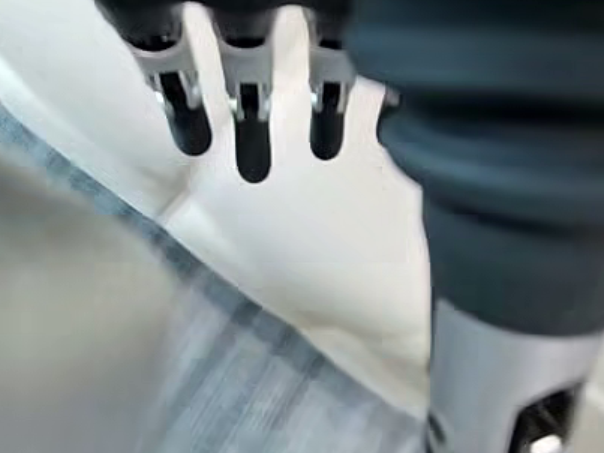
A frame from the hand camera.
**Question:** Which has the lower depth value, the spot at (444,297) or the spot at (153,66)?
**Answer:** The nearer one is the spot at (444,297).

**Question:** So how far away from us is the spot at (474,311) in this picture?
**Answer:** Around 7.1 cm.

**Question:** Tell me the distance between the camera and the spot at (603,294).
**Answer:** 6.2 cm, roughly.

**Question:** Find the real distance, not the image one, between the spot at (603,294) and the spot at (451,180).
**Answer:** Just about 2.6 cm.

